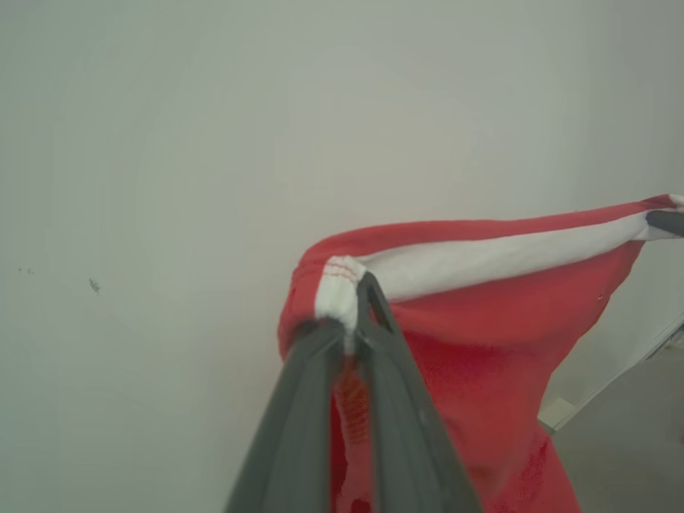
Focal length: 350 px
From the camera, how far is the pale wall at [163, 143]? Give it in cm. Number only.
21
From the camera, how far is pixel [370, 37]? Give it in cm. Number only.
26
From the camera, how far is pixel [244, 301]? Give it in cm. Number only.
26
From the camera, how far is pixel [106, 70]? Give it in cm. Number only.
18
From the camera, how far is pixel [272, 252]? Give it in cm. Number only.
27
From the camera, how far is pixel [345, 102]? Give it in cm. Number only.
26
